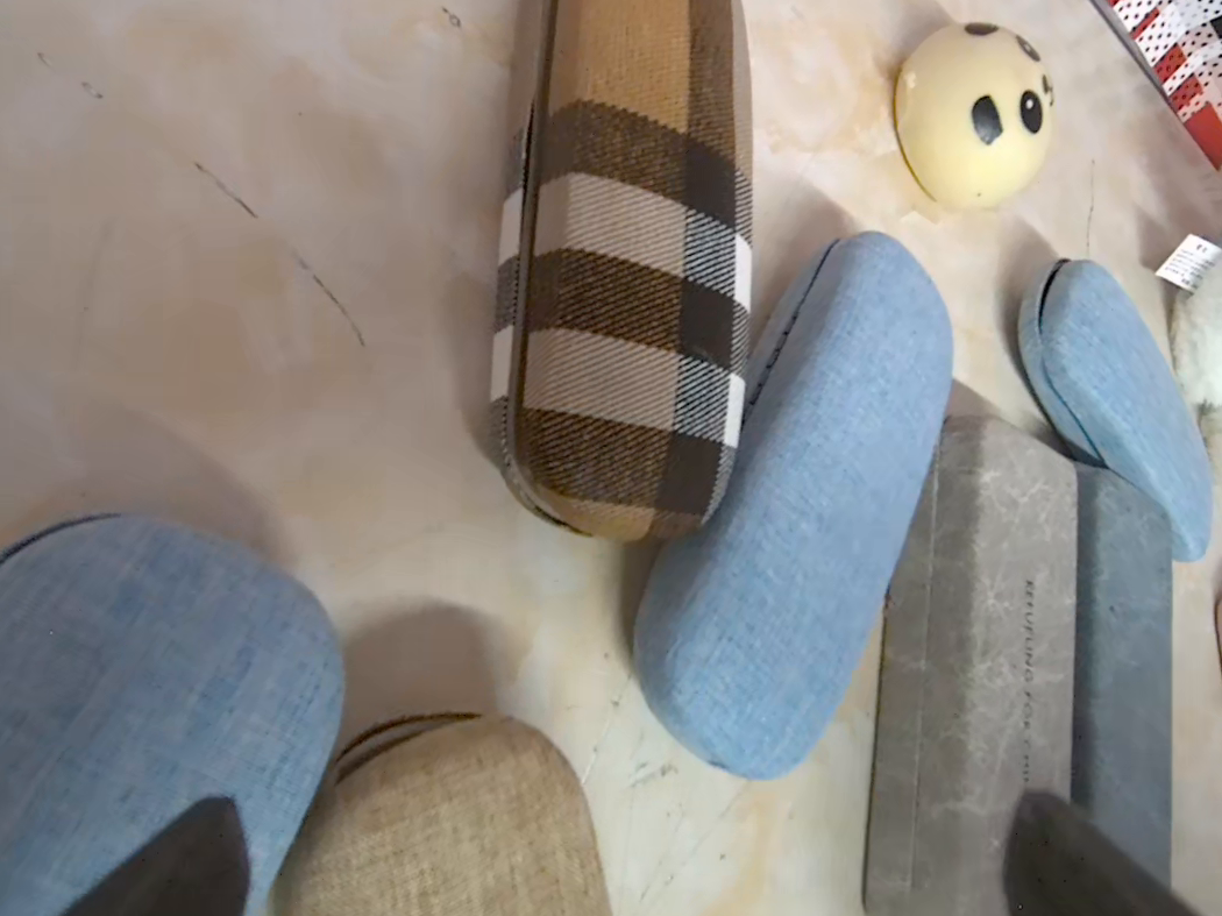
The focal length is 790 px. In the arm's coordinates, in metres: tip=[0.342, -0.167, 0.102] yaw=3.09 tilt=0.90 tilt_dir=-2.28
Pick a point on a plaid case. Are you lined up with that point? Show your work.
Plaid case: at (622, 316)
Spot straight below the gripper: (413, 746)
Offset right in the picture ≈ 0.037 m
Offset up in the picture ≈ 0.079 m
Picture right, in the arm's axes = (cos(yaw), sin(yaw)) = (cos(3.09), sin(3.09)) = (-0.999, 0.052)
Picture up, in the arm's axes = (-sin(yaw), cos(yaw)) = (-0.052, -0.999)
Move = offset right * picture right + offset up * picture up = 0.037 * (-0.999, 0.052) + 0.079 * (-0.052, -0.999) = (-0.041, -0.077) m
Goal = tip + move = (0.342, -0.167) + (-0.041, -0.077) = (0.301, -0.244) m
Distance to move = sqrt((-0.041)^2 + (-0.077)^2) = 0.087 m
Lined up (within 0.02 m)? 0.087 >= 0.02, so no
